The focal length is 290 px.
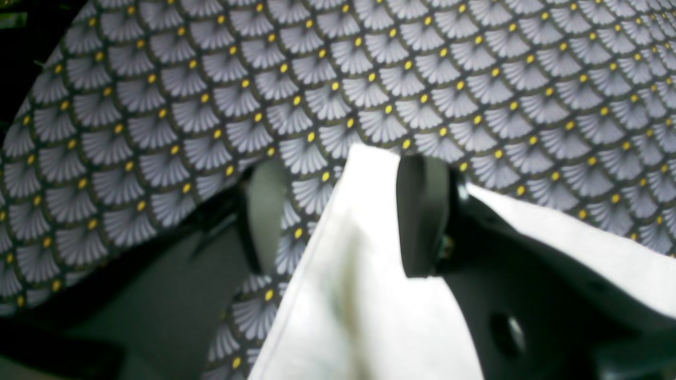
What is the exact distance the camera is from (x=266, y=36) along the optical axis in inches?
8.10

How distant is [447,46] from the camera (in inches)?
8.13

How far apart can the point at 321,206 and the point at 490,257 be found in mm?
122

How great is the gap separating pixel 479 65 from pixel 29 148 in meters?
0.31

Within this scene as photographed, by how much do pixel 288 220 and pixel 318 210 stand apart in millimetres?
20

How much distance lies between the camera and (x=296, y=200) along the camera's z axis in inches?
7.14

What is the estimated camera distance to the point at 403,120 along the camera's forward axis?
194 mm

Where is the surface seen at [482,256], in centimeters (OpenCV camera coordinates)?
(3.5, 1.6, 7.2)

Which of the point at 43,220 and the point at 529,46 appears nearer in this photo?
the point at 43,220

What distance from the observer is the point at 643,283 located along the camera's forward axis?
17.9cm

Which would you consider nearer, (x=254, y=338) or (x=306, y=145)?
(x=254, y=338)

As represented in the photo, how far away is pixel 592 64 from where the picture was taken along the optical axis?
20.7 centimetres

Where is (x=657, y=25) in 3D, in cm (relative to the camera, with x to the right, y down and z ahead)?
(24.4, -13.1, 21.6)

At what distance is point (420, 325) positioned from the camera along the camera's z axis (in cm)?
17.0

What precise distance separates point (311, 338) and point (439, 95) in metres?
0.18

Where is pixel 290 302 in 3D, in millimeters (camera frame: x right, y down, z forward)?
(-32, 65, 170)

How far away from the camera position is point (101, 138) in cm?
18.8

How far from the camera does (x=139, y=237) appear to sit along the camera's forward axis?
17.4 cm

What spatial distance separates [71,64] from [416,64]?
0.24 metres

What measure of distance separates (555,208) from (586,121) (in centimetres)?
6.9
